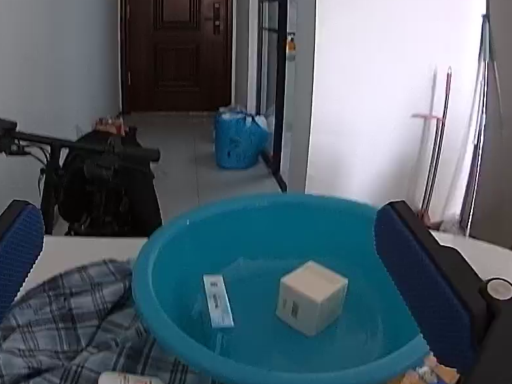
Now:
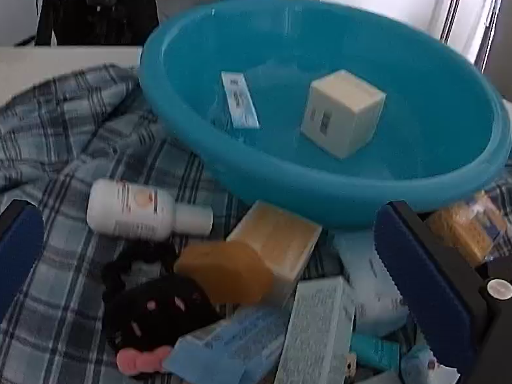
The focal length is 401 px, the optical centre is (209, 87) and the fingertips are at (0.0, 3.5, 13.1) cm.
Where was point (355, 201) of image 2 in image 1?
out of view
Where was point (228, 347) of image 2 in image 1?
out of view
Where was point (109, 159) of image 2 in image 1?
[112, 352]
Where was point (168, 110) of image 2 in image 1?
[155, 324]
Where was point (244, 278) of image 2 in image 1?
out of view
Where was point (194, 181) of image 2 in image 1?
[183, 366]
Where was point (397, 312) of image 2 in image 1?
out of view
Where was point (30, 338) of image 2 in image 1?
out of view
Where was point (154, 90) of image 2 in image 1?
[144, 305]
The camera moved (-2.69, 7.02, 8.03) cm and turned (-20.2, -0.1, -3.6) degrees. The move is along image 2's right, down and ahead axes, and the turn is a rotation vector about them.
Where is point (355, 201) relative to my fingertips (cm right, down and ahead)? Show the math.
Match in image 1: out of view, so can't triangulate
Depth by eye ≈ 21.0 cm
Right of the camera ≈ 8.3 cm
Down from the camera ≈ 6.5 cm
Offset = (right, down, depth) - fingertips = (8.3, 6.5, 21.0) - (0.0, 3.5, 13.1) = (8.3, 3.0, 7.9) cm
Would the fingertips close on that exact spot? no
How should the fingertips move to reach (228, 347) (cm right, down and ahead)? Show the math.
Match in image 1: out of view, so can't triangulate
Depth by eye ≈ 16.6 cm
Right of the camera ≈ 0.9 cm
Down from the camera ≈ 12.7 cm
Offset = (right, down, depth) - fingertips = (0.9, 12.7, 16.6) - (0.0, 3.5, 13.1) = (0.9, 9.2, 3.5) cm
Would the fingertips close on that exact spot? no
